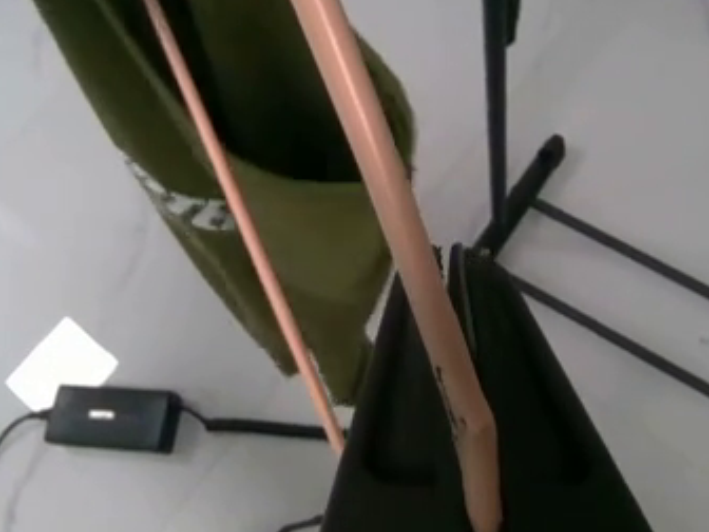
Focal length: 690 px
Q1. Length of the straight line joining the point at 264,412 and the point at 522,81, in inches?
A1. The distance is about 30.0 in.

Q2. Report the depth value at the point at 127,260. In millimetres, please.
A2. I'd say 1257 mm.

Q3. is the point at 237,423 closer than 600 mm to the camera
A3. no

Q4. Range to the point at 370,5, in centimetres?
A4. 141.7 cm or so.

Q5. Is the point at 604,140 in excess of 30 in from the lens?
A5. yes

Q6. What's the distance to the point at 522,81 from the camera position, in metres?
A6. The point at 522,81 sits about 1.274 m away.

